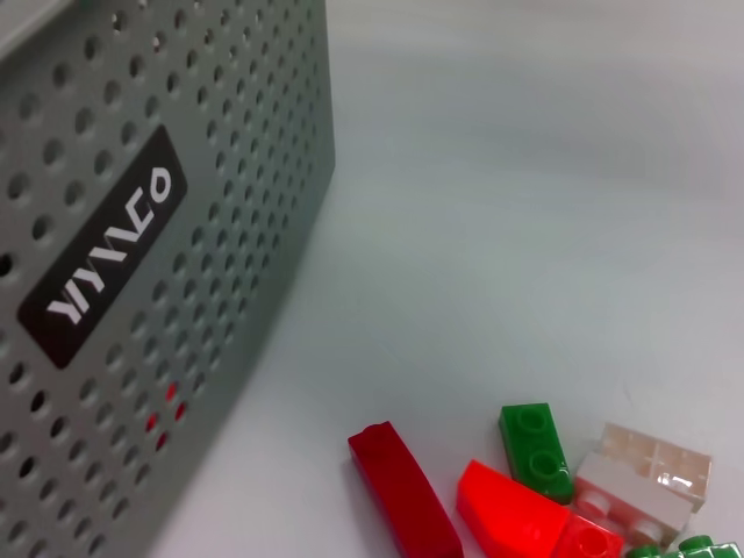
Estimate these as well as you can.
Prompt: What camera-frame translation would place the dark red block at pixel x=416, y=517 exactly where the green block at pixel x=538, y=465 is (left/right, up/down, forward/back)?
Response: 38 mm to the right, 12 mm up, 11 mm forward

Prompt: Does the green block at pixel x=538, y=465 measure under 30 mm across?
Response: yes

